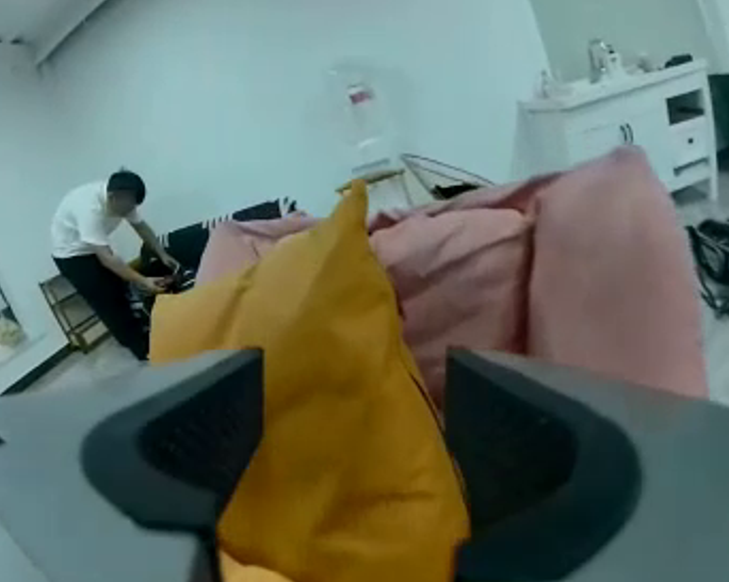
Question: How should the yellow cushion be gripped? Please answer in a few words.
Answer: Gently, by pinching its soft fabric.

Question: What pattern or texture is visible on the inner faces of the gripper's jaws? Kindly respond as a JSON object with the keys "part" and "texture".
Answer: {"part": "inner faces of the gripper jaws", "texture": "fine ridges"}

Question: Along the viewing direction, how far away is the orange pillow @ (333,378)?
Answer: 9.8 inches

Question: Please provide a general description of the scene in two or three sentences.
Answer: The view looks past the dark jaws of a gripper toward a yellow cushion, with a pink upholstered piece of furniture behind it. On the left, a person in a white top and dark trousers is bending over some dark items near a pale wall. A white cabinet with several items on top stands on the right.

